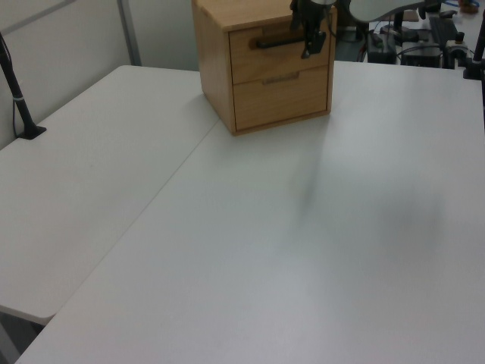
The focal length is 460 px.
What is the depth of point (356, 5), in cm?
88.0
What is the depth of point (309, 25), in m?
1.086
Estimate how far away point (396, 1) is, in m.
0.862
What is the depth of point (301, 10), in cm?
105.4
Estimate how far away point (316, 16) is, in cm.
104.6
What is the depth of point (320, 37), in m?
1.069
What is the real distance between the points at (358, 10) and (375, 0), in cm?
3.8
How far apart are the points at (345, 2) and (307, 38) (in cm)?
20.8
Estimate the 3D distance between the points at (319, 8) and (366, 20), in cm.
15.5
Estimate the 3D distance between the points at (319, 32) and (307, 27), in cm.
4.1
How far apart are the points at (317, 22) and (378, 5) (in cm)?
21.5
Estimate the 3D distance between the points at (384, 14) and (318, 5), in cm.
18.3
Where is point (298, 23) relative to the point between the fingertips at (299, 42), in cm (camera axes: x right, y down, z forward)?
-0.2, -5.0, -0.2
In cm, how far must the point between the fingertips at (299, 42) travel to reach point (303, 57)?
5.0
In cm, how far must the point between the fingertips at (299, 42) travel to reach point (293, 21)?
5.4
